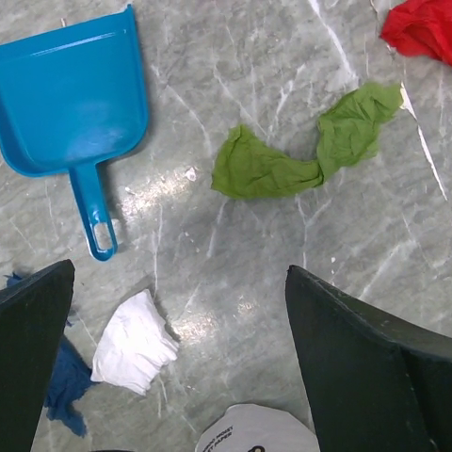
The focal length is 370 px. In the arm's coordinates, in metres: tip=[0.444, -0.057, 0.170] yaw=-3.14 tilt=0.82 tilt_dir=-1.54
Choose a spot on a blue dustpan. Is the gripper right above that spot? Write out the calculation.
Blue dustpan: pixel (66, 94)
Spot straight below the gripper: (194, 237)
Gap right in the picture: about -0.102 m
Gap up in the picture: about 0.113 m
Picture right, in the arm's axes = (cos(yaw), sin(yaw)) = (cos(-3.14), sin(-3.14)) = (-1.000, -0.002)
Picture up, in the arm's axes = (-sin(yaw), cos(yaw)) = (0.002, -1.000)
Move = gap right * picture right + gap up * picture up = -0.102 * (-1.000, -0.002) + 0.113 * (0.002, -1.000) = (0.102, -0.113) m
New position = tip + move = (0.444, -0.057) + (0.102, -0.113) = (0.546, -0.170) m
Distance to move = sqrt(0.102^2 + (-0.113)^2) = 0.152 m
Lined up (within 0.02 m)? 0.152 >= 0.02, so no
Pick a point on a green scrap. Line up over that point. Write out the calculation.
Green scrap: pixel (252, 169)
Spot straight below the gripper: (194, 237)
Gap right in the picture: about 0.044 m
Gap up in the picture: about 0.054 m
Picture right, in the arm's axes = (cos(yaw), sin(yaw)) = (cos(-3.14), sin(-3.14)) = (-1.000, -0.002)
Picture up, in the arm's axes = (-sin(yaw), cos(yaw)) = (0.002, -1.000)
Move = gap right * picture right + gap up * picture up = 0.044 * (-1.000, -0.002) + 0.054 * (0.002, -1.000) = (-0.044, -0.054) m
New position = tip + move = (0.444, -0.057) + (-0.044, -0.054) = (0.400, -0.111) m
Distance to move = sqrt((-0.044)^2 + (-0.054)^2) = 0.070 m
Lined up before the move (within 0.02 m)? 0.070 >= 0.02, so no
